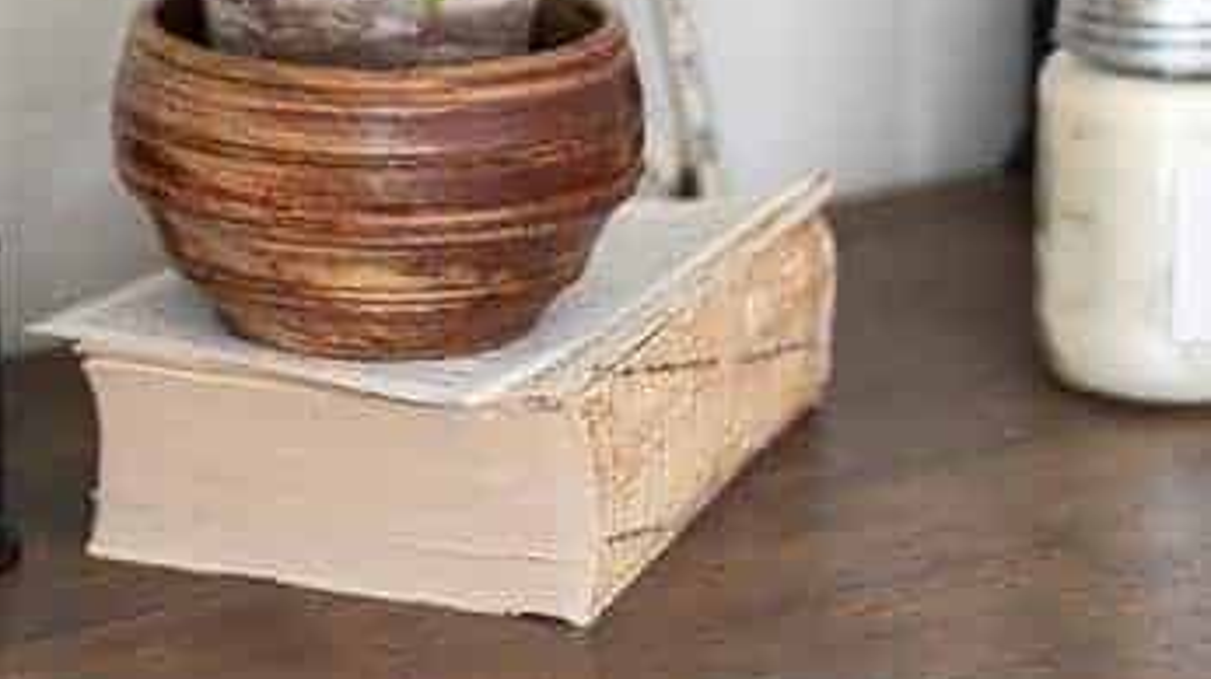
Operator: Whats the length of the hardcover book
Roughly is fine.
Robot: about 0.2 m
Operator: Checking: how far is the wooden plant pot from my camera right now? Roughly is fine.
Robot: about 1.9 m
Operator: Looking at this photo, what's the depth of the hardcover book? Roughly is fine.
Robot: about 1.9 m
